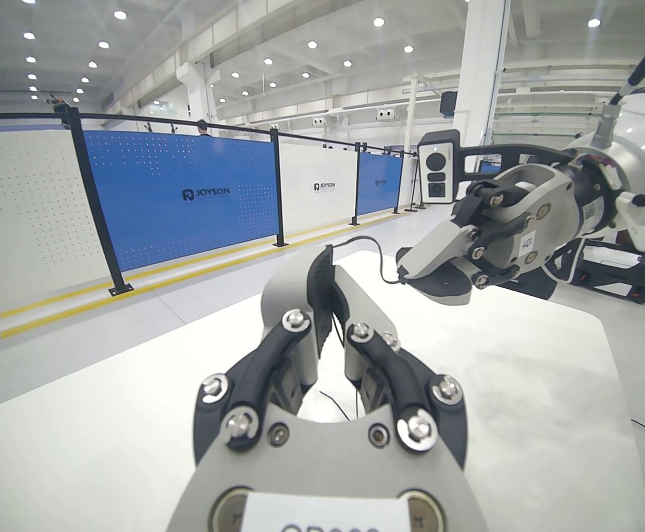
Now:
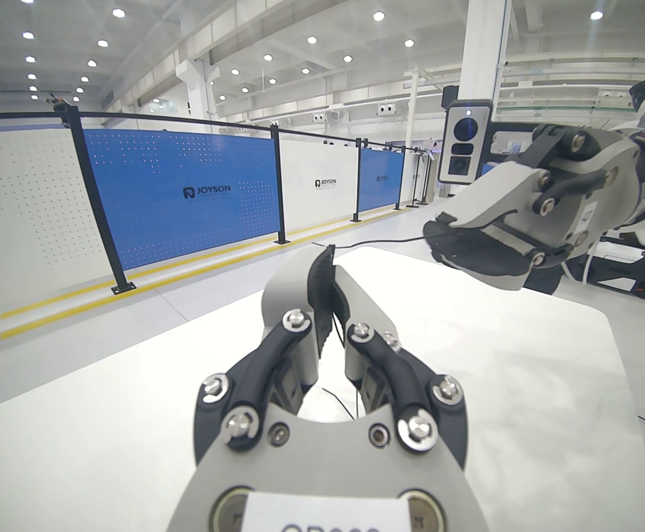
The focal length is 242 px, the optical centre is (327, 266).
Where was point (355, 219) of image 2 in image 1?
[353, 223]
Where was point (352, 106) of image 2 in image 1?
[351, 110]
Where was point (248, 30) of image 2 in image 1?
[249, 34]
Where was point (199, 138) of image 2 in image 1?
[199, 141]
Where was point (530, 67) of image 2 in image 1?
[528, 74]
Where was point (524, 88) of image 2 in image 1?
[522, 95]
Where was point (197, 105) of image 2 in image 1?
[197, 107]
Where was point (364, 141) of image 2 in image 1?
[363, 145]
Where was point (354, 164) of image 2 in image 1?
[353, 168]
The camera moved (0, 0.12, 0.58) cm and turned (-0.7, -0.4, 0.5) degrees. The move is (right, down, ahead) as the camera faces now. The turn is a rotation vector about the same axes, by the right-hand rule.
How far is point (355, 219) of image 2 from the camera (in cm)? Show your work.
In image 1: (353, 223)
Lens distortion: small
With the camera's turn undone = (353, 223) rotated by (0.7, 0.4, -0.5) degrees = (354, 220)
Shift in x = 354 − 355 = -1 px, too small to triangulate
Depth by eye ≈ 363.7 cm
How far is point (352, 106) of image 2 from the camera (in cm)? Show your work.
In image 1: (351, 110)
Lens distortion: small
With the camera's turn undone = (351, 110) rotated by (0.7, 0.4, -0.5) degrees = (352, 105)
Shift in y = 105 − 106 = -1 px, too small to triangulate
Depth by eye ≈ 512.1 cm
